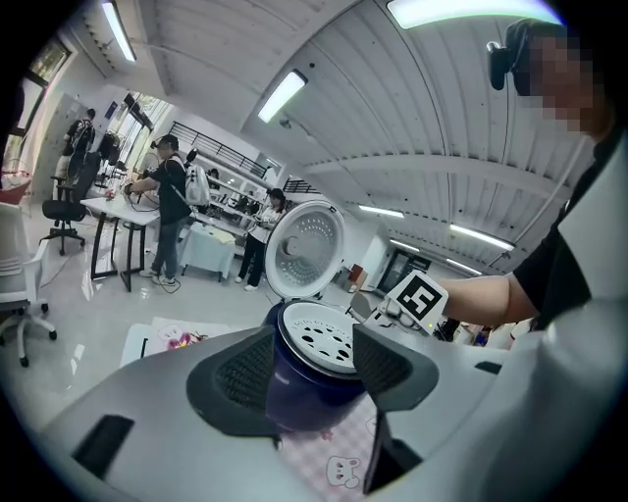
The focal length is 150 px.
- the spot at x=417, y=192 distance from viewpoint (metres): 2.4
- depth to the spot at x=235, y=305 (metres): 1.7
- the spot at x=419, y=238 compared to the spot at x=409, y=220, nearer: spot at x=409, y=220
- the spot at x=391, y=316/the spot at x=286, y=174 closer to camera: spot at x=391, y=316
